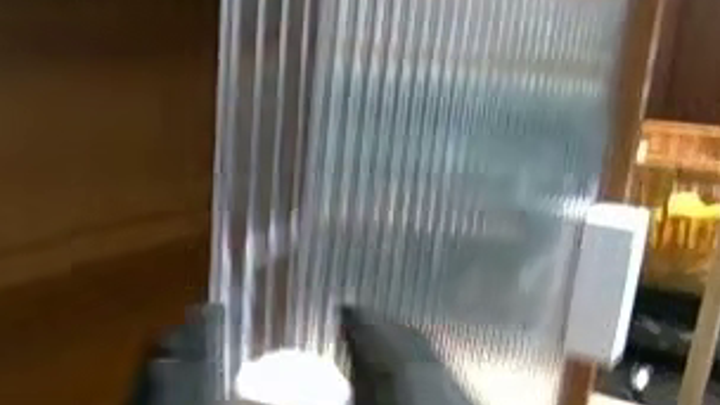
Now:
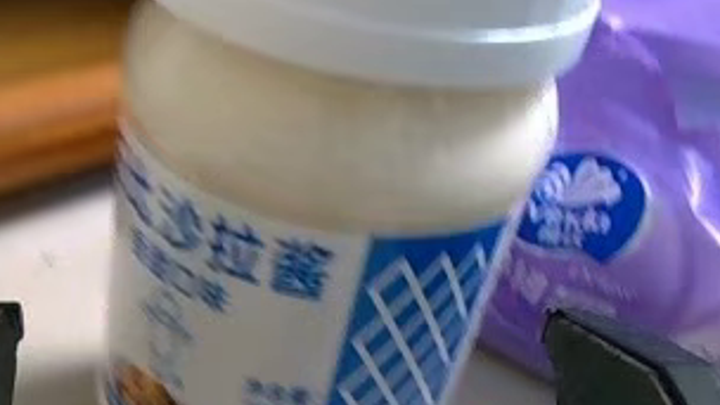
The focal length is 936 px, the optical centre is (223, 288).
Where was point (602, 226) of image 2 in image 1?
out of view
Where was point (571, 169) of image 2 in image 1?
out of view
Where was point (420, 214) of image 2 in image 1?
out of view
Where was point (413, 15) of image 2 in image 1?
out of view
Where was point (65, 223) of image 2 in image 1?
out of view
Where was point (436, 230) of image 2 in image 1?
out of view
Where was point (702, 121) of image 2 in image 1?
out of view
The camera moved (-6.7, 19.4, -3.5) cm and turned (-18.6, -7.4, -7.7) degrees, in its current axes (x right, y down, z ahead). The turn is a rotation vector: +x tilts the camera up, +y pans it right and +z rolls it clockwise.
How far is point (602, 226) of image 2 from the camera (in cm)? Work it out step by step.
Match in image 1: out of view, so can't triangulate
Estimated depth ≈ 17.5 cm
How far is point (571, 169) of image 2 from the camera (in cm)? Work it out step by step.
Match in image 1: out of view, so can't triangulate
Estimated depth ≈ 17.7 cm
